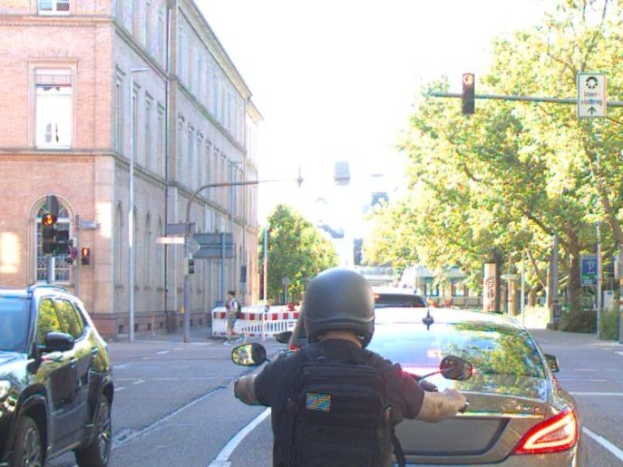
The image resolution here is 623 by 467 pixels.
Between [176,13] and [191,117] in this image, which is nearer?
[176,13]

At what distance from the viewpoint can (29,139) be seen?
49.0 meters

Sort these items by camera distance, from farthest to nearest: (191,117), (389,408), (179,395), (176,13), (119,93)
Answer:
(191,117) > (176,13) > (119,93) > (179,395) > (389,408)

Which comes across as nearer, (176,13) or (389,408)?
(389,408)

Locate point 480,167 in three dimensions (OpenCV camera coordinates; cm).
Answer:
(834, -312, 7210)

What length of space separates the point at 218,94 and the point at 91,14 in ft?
92.5

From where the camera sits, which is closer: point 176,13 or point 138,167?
point 138,167

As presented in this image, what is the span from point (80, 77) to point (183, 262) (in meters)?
16.3

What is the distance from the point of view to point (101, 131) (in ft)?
160

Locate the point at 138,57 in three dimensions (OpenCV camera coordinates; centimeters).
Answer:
(-628, -611, 5426)

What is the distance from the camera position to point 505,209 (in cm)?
7215

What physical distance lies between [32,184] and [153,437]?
33.5 meters

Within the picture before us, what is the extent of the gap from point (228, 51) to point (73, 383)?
212ft

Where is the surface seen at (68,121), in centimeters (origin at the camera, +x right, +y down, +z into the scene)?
(-805, -354, 4961)

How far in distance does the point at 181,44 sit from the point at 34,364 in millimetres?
53569

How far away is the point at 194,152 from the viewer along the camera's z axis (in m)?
67.8

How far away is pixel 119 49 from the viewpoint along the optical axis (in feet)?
165

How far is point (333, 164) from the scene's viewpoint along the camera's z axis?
5201 centimetres

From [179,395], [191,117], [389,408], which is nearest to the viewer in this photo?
[389,408]

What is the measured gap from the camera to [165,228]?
60.5m

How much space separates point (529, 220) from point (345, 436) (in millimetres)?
72361

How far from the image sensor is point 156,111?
58540mm

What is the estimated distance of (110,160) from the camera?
160ft
